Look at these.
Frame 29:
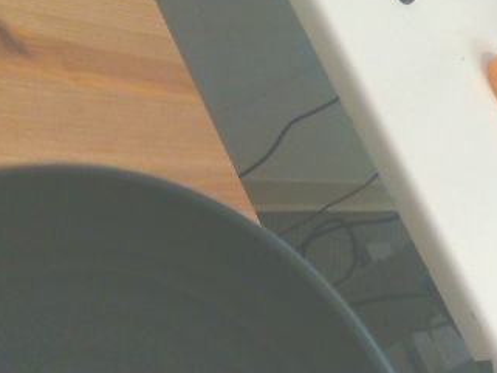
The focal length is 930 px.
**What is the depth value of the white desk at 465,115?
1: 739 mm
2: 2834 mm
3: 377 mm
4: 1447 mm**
1

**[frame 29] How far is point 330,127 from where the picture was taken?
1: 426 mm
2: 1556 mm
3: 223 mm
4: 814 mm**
2

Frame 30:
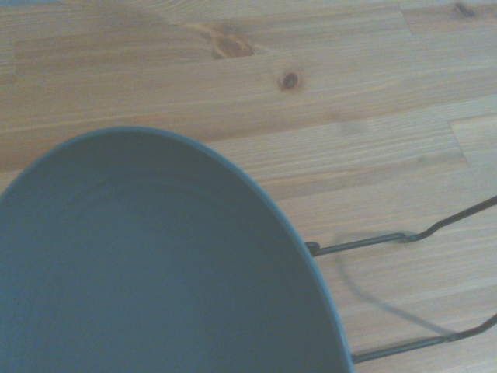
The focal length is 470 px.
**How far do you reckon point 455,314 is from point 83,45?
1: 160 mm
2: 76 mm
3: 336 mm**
3

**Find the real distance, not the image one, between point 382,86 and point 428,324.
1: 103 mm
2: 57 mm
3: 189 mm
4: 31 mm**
3

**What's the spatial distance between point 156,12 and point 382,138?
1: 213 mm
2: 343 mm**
1

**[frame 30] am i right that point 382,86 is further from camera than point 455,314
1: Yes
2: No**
1

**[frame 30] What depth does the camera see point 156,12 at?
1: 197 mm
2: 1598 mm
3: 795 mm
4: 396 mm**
4

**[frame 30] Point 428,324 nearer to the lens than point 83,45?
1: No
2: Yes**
2

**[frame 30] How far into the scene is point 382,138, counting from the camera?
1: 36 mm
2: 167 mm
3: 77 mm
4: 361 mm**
4

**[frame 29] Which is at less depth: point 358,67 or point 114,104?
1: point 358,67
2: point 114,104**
2

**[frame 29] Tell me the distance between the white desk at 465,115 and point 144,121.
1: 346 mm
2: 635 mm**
1

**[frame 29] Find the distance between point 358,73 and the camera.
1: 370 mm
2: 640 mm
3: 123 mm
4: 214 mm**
2

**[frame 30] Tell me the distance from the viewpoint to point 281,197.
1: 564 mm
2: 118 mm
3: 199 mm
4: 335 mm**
4

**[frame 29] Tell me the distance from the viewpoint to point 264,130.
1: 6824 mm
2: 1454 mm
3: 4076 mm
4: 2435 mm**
2

